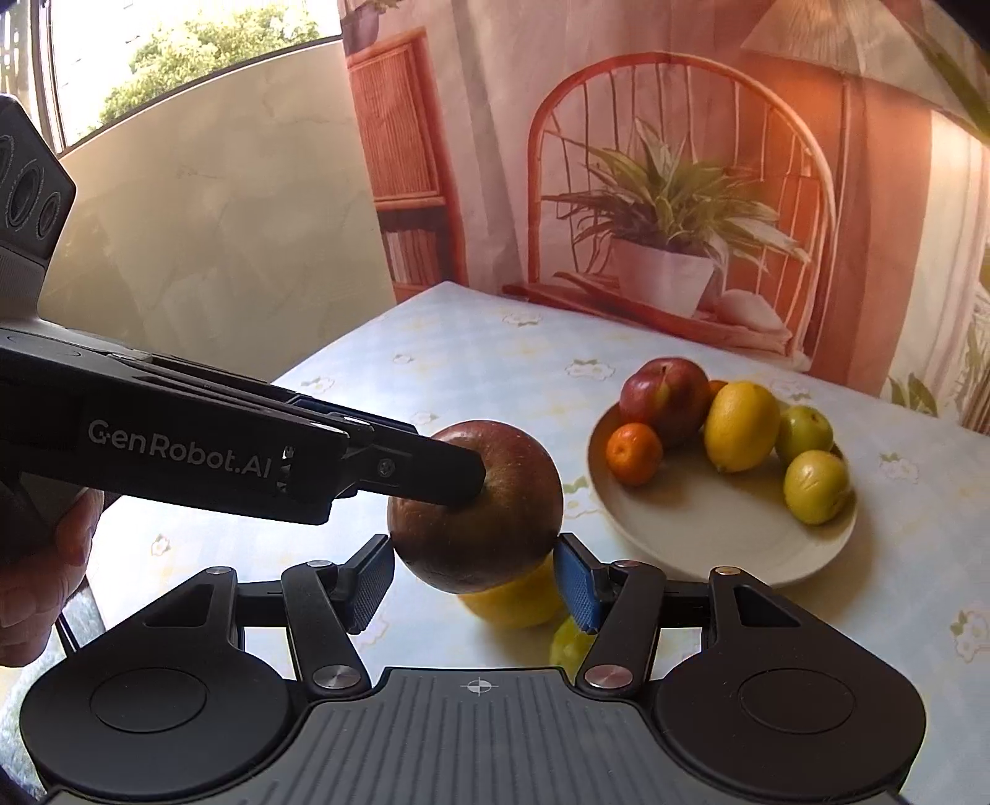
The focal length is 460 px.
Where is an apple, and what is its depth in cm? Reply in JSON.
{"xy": [486, 543], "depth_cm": 12.9}
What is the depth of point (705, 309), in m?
0.52
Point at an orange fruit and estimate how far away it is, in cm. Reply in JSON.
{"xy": [634, 451], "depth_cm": 28.4}
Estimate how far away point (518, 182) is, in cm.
58.5
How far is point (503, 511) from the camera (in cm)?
13.0
